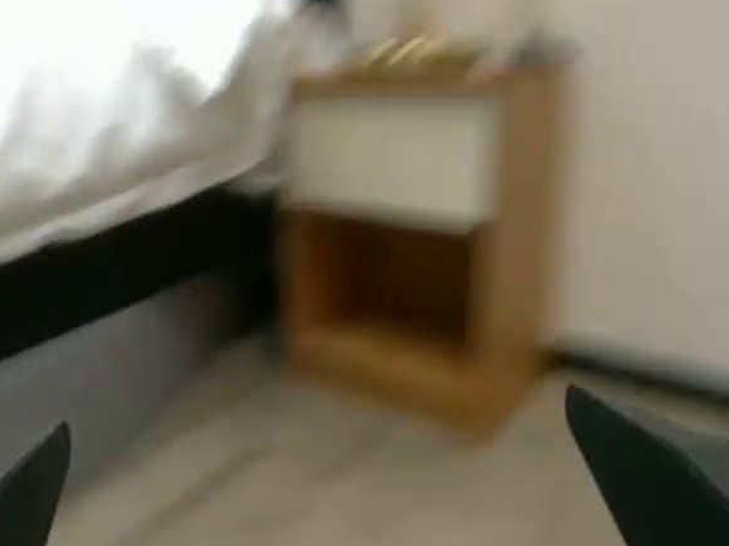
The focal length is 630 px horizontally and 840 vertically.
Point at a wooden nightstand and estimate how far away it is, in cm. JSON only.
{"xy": [420, 178], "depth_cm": 95.1}
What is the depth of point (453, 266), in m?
1.262
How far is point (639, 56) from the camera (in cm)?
101.8
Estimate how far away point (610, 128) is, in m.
1.069
